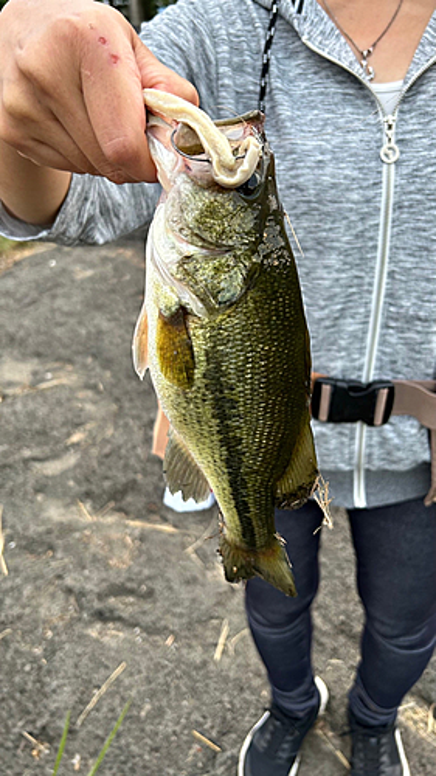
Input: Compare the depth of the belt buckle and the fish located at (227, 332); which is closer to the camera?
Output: fish
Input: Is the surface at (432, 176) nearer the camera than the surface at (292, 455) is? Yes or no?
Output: No
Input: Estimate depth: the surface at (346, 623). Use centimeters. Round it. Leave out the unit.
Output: 110
